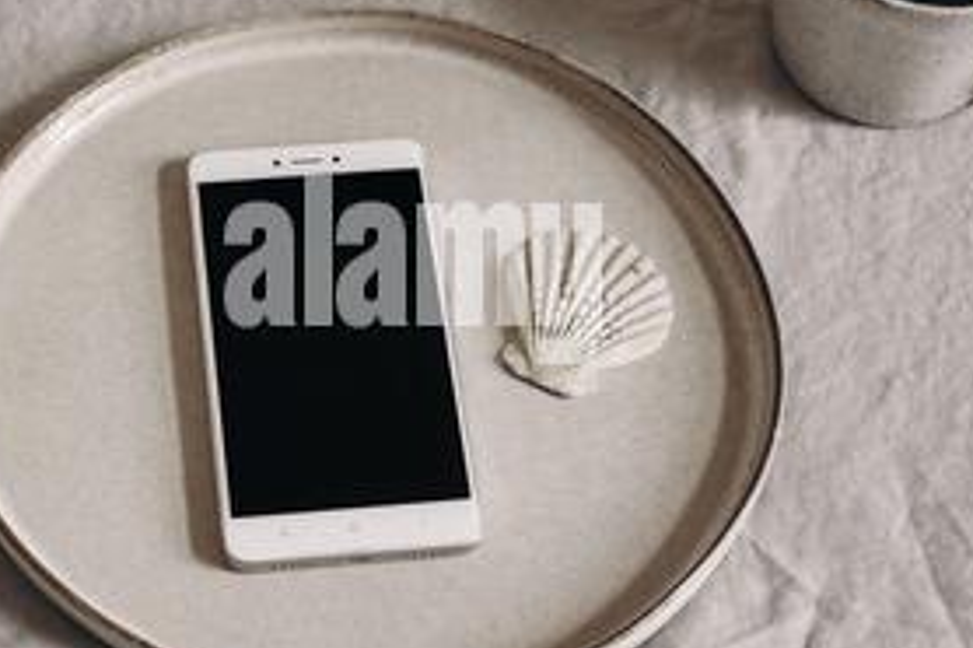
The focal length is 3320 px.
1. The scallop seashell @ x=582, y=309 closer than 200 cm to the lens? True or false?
true
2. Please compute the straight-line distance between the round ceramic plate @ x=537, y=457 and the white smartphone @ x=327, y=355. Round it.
About 7 cm.
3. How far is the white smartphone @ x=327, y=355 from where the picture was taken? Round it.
That's 102 cm.
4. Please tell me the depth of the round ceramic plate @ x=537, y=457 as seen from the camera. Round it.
Roughly 102 cm from the viewpoint.
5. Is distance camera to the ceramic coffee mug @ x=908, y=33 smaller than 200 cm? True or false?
true
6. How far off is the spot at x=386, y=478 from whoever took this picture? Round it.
I'd estimate 100 cm.
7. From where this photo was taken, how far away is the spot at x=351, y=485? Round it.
Looks like 100 cm.
